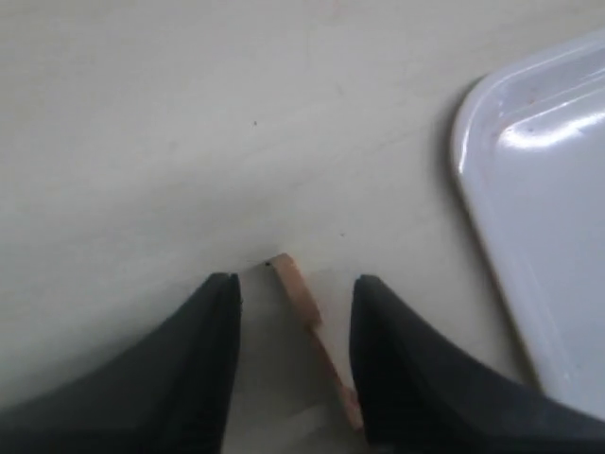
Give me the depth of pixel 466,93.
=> Approx. 16.4 cm.
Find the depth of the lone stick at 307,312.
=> Approx. 14.6 cm.
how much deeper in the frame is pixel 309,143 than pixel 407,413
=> Approx. 8.4 cm.
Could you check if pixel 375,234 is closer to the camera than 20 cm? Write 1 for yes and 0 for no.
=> 1
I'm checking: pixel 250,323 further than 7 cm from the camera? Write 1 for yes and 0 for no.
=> 1
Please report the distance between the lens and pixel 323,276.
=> Approx. 15.5 cm.
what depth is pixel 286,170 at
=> Approx. 15.6 cm.
